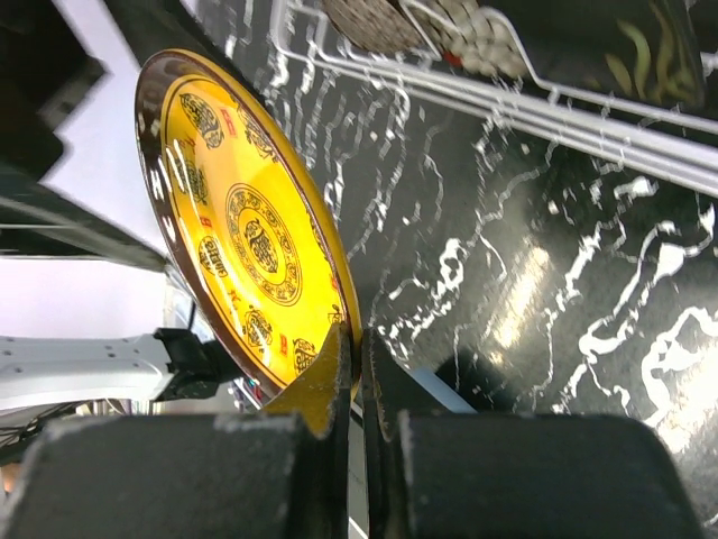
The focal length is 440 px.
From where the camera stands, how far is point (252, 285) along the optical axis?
0.683 ft

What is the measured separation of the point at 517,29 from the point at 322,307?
0.20m

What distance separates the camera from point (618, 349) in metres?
0.30

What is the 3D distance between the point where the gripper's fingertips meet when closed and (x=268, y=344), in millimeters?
77

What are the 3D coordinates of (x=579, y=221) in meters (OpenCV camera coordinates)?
(0.150, -0.037, 0.304)

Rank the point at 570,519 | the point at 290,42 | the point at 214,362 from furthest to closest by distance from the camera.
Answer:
the point at 214,362 > the point at 290,42 > the point at 570,519

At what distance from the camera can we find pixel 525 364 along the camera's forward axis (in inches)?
13.60

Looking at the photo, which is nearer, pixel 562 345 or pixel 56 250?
pixel 56 250

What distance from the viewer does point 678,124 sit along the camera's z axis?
258mm

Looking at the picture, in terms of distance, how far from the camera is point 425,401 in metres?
0.08

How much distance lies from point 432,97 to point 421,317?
196 millimetres

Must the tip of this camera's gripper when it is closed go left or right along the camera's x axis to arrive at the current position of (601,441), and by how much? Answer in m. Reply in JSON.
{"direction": "right", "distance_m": 0.019}

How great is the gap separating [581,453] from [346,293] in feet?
0.33

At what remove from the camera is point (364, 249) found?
456mm

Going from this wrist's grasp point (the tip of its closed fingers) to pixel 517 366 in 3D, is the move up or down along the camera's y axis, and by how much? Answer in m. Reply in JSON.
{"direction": "down", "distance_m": 0.055}

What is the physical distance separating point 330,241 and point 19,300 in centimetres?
77.5

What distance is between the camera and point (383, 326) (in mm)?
451

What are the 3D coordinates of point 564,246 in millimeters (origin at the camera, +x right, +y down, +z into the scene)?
(144, -20, 313)

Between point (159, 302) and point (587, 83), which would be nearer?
point (587, 83)

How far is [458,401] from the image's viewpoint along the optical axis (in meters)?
0.36

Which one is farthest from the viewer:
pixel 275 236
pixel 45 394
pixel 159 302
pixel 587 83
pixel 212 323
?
pixel 159 302

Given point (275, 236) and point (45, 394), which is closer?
point (275, 236)

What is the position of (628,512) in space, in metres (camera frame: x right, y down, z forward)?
(0.018, 0.016, 0.029)

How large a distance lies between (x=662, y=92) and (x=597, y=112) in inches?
2.77

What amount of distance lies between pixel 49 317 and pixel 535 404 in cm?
76.6

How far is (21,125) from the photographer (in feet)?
0.60

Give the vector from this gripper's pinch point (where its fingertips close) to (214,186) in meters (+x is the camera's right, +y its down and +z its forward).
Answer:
(-0.065, -0.058, 0.047)
